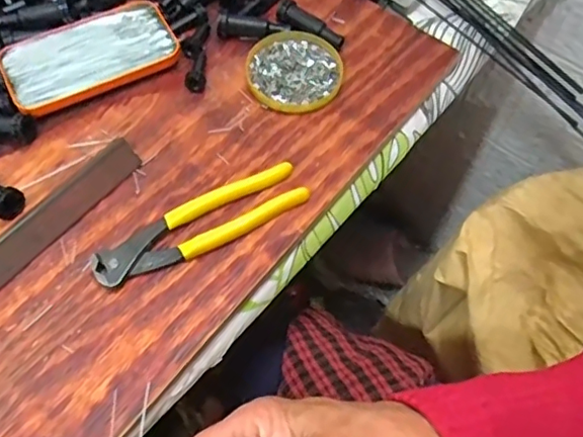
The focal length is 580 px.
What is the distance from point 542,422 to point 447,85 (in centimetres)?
35.7

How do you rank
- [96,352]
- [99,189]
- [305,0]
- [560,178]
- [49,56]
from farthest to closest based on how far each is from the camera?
[560,178]
[305,0]
[49,56]
[99,189]
[96,352]

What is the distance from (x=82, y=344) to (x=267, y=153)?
7.98 inches

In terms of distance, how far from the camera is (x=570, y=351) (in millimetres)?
718

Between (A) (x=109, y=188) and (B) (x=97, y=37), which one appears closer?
(A) (x=109, y=188)

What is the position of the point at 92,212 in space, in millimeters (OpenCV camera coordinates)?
(-154, -4, 451)

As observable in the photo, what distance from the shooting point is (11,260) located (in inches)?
16.69

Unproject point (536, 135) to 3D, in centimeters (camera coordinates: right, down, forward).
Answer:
(36.0, -12.2, 85.7)

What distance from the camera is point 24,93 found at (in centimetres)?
48.7

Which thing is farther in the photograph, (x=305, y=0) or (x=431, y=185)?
(x=431, y=185)

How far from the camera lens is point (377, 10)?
56.4 centimetres

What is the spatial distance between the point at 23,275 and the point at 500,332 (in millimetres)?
552

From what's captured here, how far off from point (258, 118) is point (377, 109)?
0.340ft

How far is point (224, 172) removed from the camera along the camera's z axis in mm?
473

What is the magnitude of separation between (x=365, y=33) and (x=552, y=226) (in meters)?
0.31

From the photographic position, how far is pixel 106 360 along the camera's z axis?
0.40 metres

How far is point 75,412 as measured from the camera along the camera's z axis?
1.245ft

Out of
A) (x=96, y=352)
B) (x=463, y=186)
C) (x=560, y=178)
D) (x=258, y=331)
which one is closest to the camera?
(x=96, y=352)

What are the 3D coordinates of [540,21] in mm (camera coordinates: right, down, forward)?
(311, -245, 728)

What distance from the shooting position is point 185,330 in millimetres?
409

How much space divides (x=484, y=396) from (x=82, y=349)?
266 mm

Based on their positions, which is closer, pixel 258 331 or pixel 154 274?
pixel 154 274

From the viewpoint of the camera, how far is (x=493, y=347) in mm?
715
